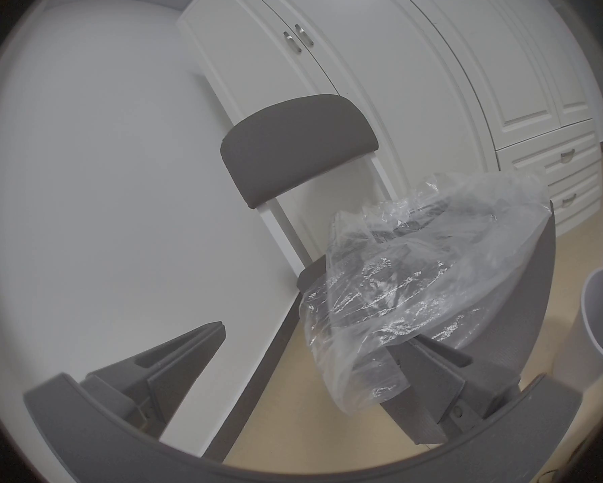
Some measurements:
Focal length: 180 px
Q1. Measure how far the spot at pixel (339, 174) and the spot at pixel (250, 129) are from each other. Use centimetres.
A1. Around 33.5 centimetres, point to point.

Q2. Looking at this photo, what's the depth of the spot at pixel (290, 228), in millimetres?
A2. About 720 millimetres.

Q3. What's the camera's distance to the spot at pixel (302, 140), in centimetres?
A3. That's 36.0 centimetres.

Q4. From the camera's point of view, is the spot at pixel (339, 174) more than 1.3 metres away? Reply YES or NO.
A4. NO.

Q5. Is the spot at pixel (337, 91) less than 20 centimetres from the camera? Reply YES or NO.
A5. NO.

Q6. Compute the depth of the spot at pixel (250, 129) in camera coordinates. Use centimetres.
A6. 33.4 centimetres, roughly.

